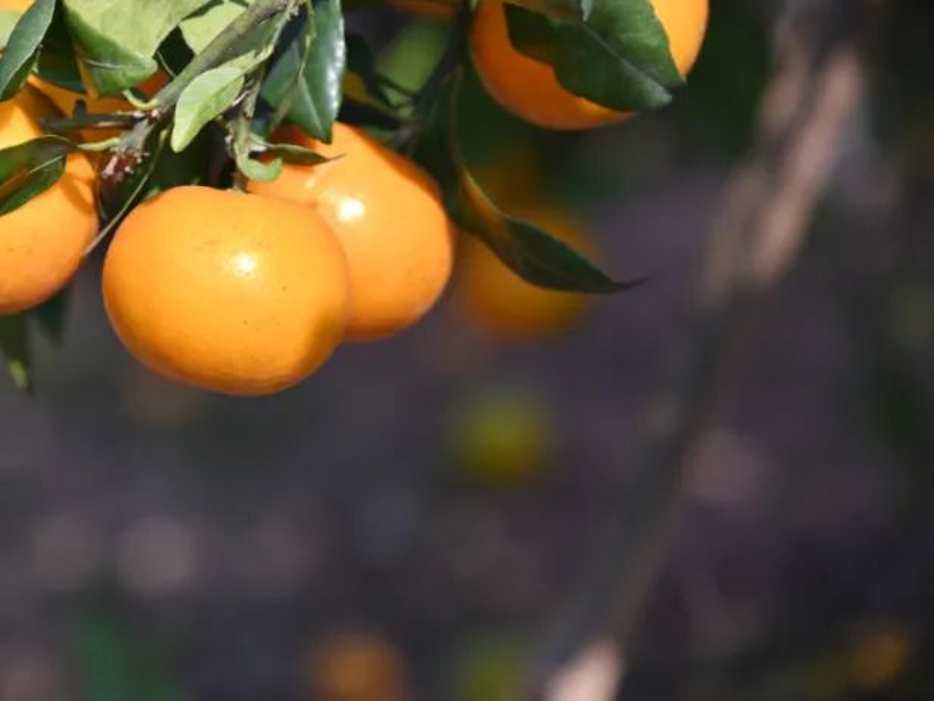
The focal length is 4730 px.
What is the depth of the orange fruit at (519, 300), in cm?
203.9
